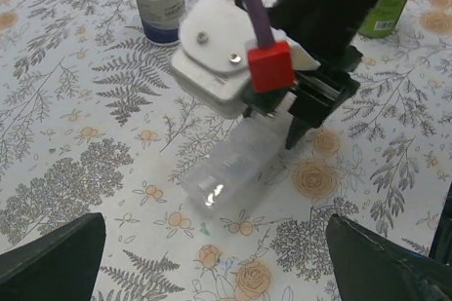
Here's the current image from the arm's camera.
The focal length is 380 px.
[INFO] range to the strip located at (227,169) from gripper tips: 17.5cm
